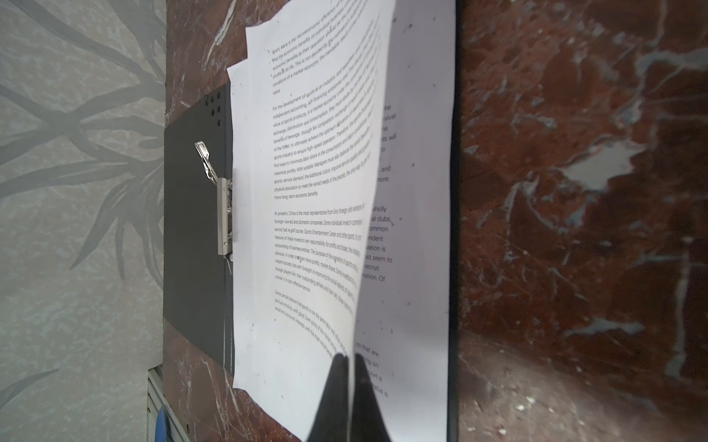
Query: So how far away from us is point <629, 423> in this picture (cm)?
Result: 8.9 cm.
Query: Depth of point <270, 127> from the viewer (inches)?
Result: 8.7 in.
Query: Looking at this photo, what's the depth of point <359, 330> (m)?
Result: 0.159 m.
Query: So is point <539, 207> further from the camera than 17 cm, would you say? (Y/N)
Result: N.
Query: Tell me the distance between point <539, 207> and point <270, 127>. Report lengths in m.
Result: 0.202 m.
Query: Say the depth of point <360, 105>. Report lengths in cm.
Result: 15.7 cm.
